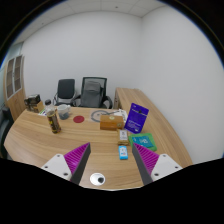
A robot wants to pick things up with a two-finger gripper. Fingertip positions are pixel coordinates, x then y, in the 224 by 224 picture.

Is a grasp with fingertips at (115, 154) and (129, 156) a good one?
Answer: Yes

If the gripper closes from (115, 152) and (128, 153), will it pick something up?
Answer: Yes

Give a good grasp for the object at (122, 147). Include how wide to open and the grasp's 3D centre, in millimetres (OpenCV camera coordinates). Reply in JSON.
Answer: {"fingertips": [[116, 153], [127, 153]], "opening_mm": 62, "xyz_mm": [54, 228, 437]}

